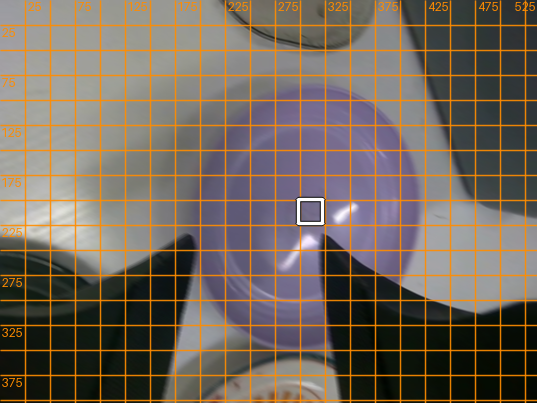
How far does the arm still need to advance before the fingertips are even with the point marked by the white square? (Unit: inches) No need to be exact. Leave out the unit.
3
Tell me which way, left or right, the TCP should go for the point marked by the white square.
right
